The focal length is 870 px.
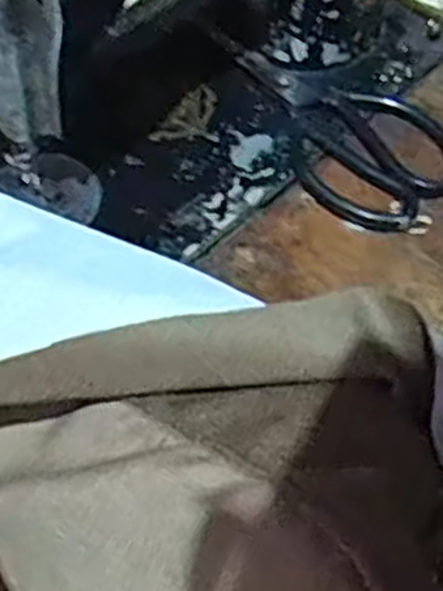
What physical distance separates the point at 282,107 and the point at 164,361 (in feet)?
0.798

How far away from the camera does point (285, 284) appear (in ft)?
1.528

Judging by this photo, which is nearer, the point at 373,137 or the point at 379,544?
the point at 379,544

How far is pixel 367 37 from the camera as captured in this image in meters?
0.555

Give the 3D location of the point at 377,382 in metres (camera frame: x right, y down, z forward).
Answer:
(0.054, 0.029, 0.318)

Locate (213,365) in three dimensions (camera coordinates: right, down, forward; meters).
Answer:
(-0.003, 0.025, 0.329)

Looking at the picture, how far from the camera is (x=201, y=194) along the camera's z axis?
0.494m

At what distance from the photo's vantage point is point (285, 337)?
1.070 ft

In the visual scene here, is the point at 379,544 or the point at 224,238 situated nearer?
the point at 379,544

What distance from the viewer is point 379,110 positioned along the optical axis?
527 mm

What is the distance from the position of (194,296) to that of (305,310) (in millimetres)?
57

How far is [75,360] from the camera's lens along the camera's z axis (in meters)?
0.338

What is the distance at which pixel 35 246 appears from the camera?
419mm

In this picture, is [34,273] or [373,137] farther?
[373,137]

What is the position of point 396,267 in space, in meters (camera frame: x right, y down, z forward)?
(0.092, -0.016, 0.469)

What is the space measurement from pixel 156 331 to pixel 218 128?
0.720ft

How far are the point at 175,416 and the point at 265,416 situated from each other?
40mm

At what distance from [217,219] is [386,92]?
0.144 metres

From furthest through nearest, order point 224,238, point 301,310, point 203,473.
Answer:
point 224,238, point 301,310, point 203,473

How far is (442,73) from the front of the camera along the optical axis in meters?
0.551

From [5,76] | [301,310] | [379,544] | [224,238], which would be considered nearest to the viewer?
[379,544]

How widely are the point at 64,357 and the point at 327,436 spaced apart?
0.106 metres

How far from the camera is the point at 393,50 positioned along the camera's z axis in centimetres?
55.8
